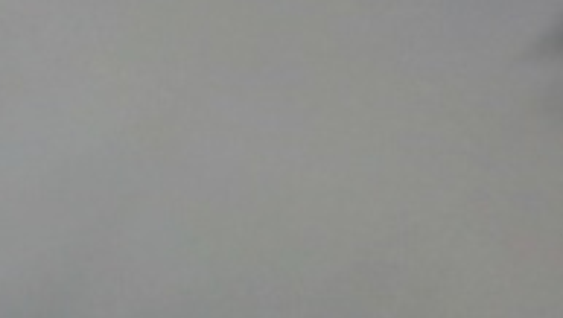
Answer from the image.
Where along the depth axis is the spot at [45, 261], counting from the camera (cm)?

That's 20.1 cm.

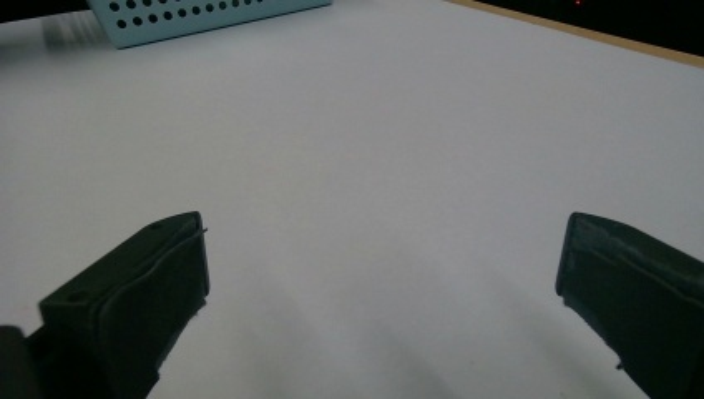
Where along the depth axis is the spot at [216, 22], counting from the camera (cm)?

That's 40.6 cm.

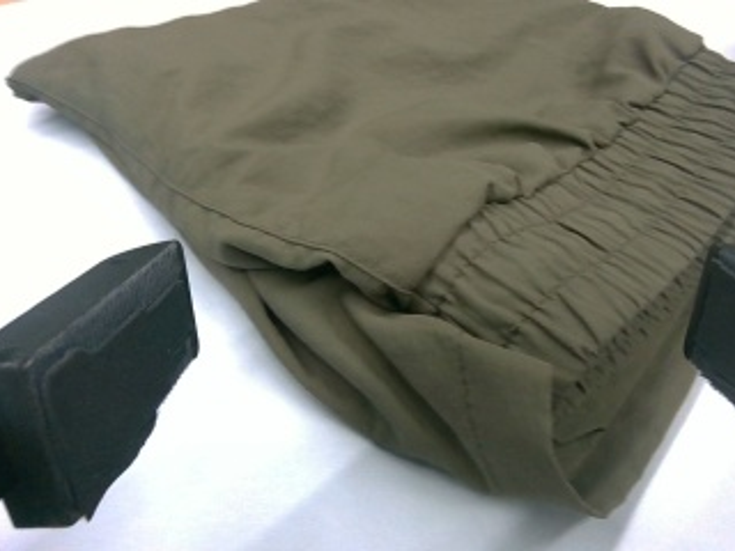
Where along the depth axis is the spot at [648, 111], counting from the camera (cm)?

That's 18.7 cm.

